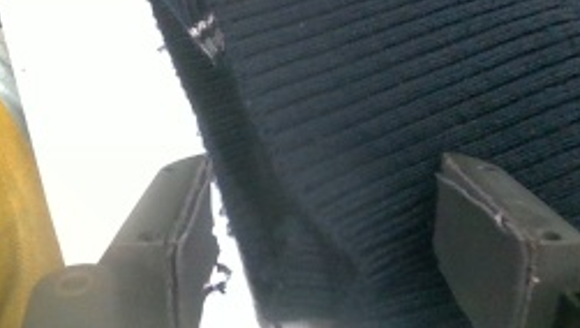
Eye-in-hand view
**Question:** Guess how far the ribbed hem at pixel 435,33 is from the lens. [centimetres] Reply in plain English.
**Answer:** The z-distance from the camera to the ribbed hem at pixel 435,33 is 11.5 cm.

**Question:** Estimate the distance from the camera to the spot at 19,130. [centimetres] Reply in plain English.
**Answer:** The spot at 19,130 sits 24.8 cm from the camera.

**Question:** Determine whether the spot at 33,93 is positioned farther from the camera than the spot at 308,167. Answer yes or no.
**Answer:** Yes

**Question:** Which one is less deep in the scene, the spot at 497,40 or the spot at 551,229? Reply in plain English.
**Answer:** Looking at the spot at 497,40 and the spot at 551,229, the camera sits closer to the spot at 551,229.

